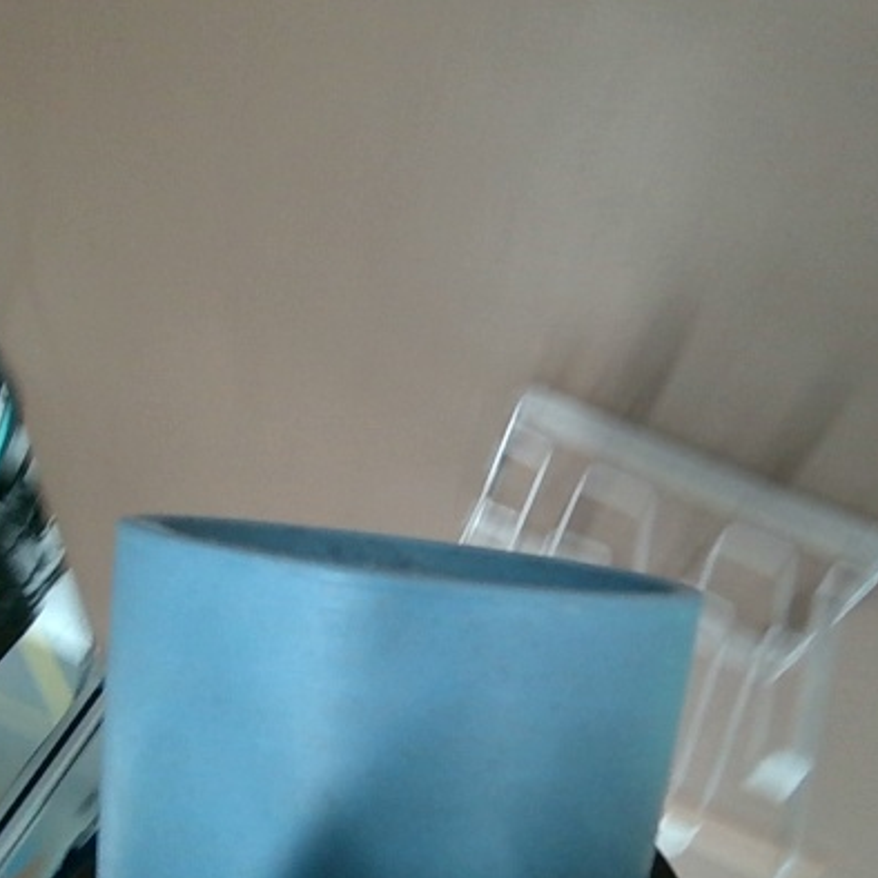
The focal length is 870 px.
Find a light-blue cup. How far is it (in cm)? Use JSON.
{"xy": [386, 752], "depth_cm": 11.2}
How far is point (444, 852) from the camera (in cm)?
12.1
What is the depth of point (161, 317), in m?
0.571
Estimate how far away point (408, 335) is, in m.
0.502
